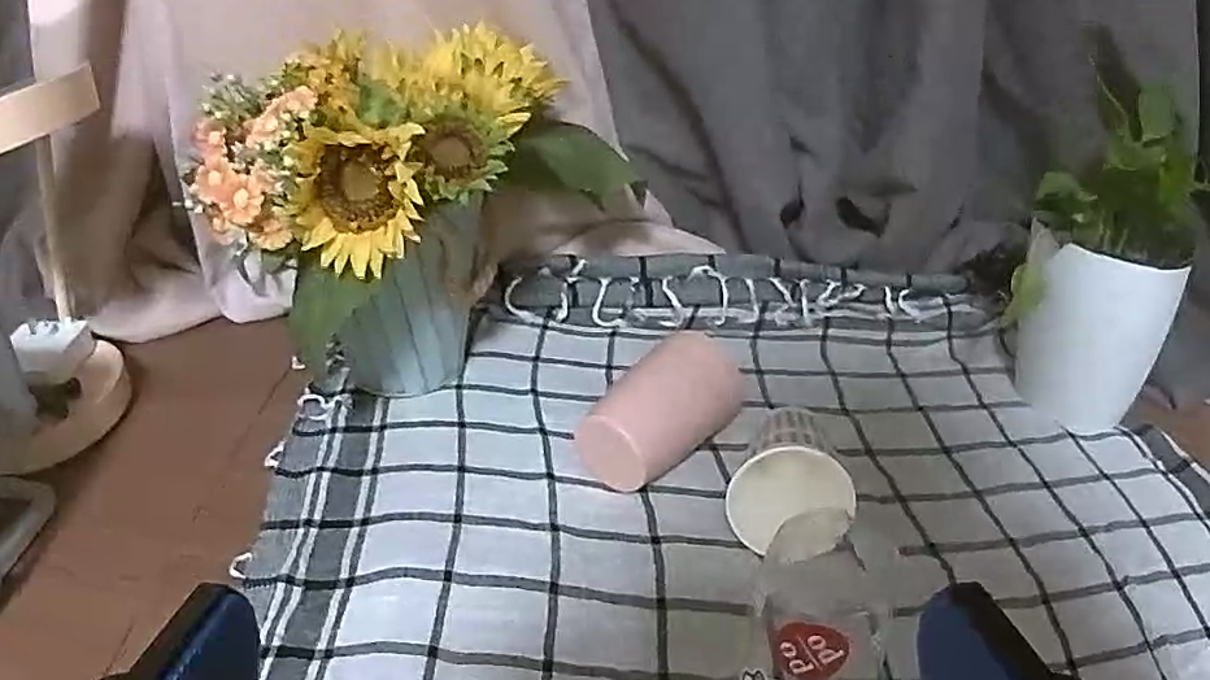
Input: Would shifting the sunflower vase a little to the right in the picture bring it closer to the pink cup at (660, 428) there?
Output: yes
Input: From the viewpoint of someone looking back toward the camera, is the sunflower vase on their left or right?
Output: right
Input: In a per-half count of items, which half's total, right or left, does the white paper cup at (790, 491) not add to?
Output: left
